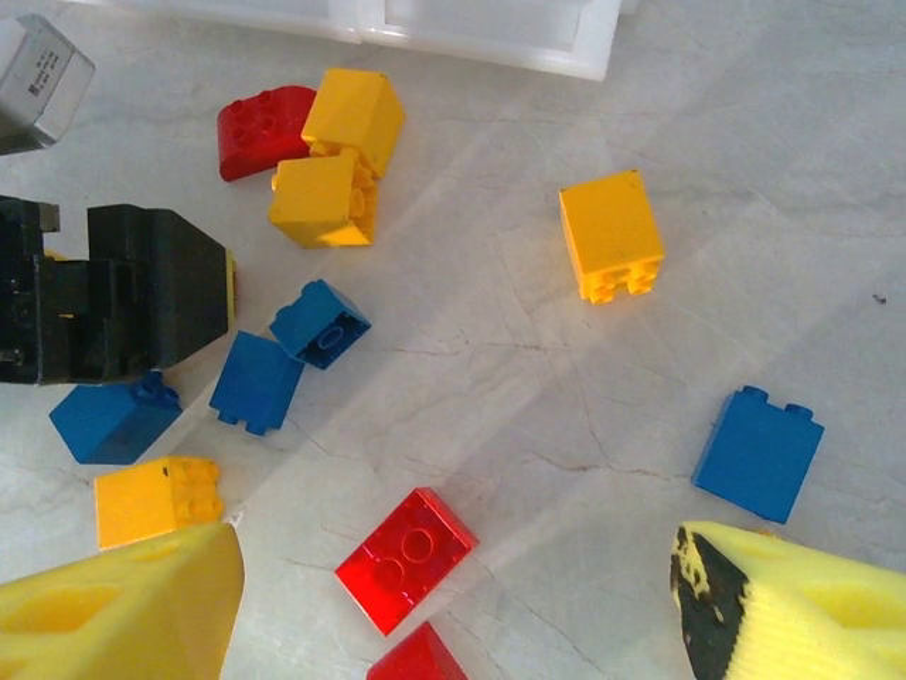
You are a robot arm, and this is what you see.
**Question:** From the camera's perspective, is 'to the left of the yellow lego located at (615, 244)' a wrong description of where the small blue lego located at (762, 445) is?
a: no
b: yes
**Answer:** b

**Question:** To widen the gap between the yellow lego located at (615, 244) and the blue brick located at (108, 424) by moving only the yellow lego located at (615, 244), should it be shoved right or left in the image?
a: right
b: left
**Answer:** a

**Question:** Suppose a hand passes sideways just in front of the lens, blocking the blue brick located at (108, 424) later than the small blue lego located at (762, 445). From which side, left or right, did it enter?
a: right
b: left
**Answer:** a

